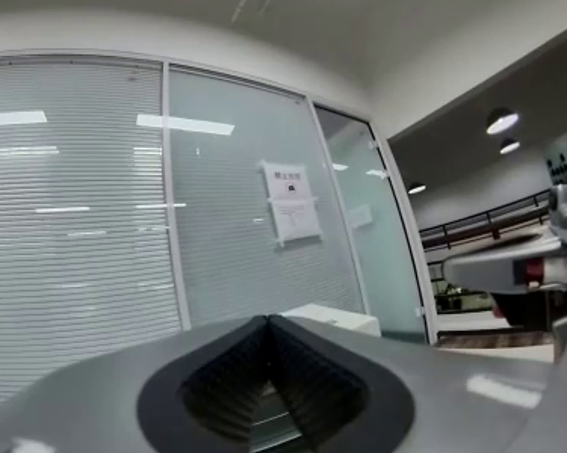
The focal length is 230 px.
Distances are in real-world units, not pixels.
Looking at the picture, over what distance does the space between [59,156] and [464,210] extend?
692.6cm

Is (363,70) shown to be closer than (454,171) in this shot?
Yes

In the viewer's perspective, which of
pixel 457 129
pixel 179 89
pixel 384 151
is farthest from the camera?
pixel 457 129

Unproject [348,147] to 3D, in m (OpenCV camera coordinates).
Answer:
(0.559, -0.662, 1.834)

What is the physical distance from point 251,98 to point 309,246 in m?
0.985

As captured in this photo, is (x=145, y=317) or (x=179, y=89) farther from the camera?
(x=179, y=89)

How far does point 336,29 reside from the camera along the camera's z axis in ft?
6.869

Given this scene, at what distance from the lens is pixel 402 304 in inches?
70.45

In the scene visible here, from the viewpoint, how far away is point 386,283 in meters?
1.700

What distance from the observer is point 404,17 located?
5.573 feet

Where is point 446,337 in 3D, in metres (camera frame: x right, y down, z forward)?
(1.515, 1.036, 1.807)

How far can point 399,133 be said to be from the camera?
2.071m

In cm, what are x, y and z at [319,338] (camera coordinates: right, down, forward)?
(1.4, 4.3, 8.4)

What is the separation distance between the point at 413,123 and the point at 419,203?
464.8cm

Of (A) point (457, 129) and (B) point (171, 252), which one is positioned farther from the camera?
(A) point (457, 129)

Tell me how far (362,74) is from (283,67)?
126.3 centimetres

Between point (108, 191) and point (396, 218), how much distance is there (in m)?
2.141

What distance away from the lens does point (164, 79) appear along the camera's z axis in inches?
38.19

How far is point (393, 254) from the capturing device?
184.1cm

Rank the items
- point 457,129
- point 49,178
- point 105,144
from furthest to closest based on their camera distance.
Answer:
1. point 457,129
2. point 105,144
3. point 49,178

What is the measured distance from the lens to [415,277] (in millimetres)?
1951

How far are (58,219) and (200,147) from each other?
70.8cm

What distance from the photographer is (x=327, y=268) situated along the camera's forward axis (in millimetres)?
1317
